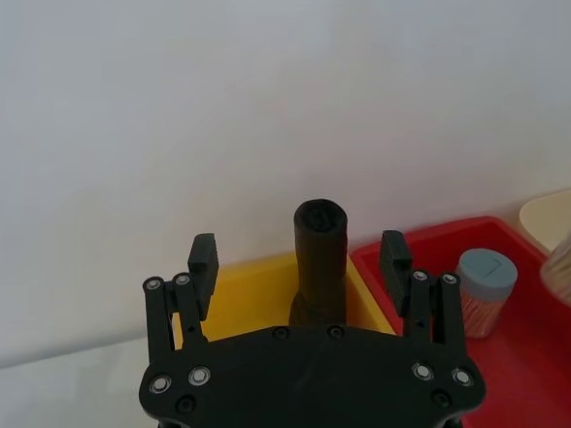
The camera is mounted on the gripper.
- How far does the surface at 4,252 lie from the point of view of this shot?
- 31.3 centimetres
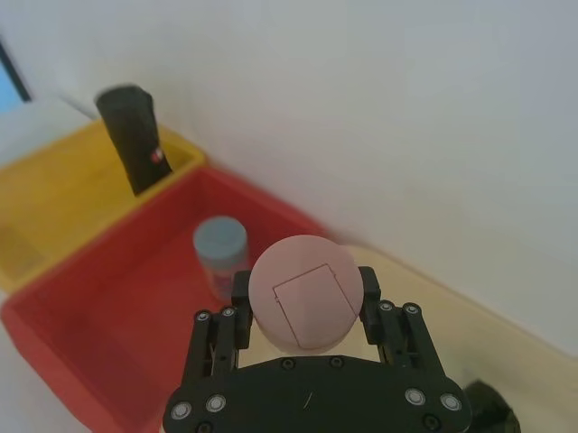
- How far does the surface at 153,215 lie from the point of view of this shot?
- 38.0 centimetres
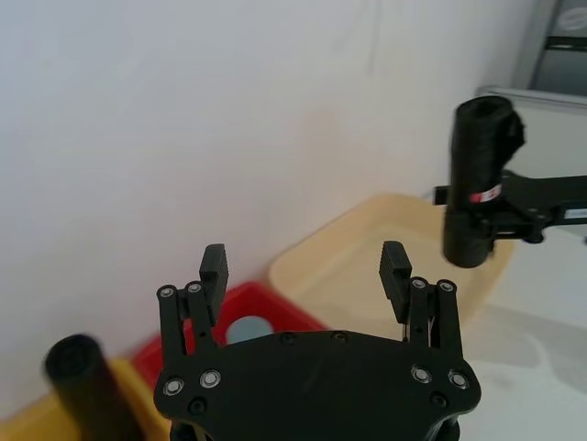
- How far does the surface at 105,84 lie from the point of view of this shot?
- 28.7 centimetres
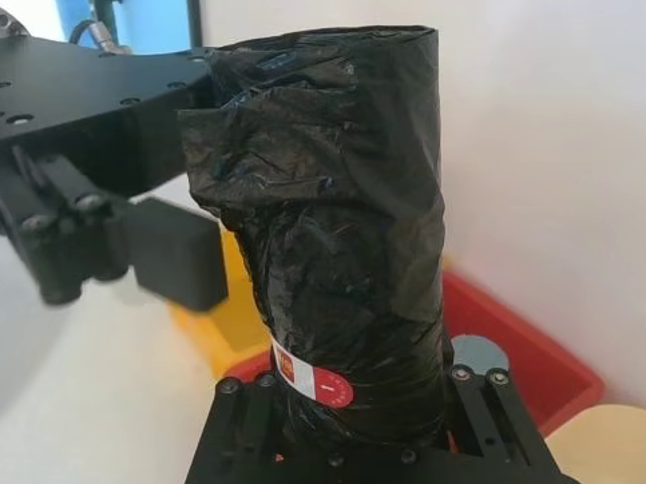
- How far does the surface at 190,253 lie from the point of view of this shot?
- 11.4 centimetres
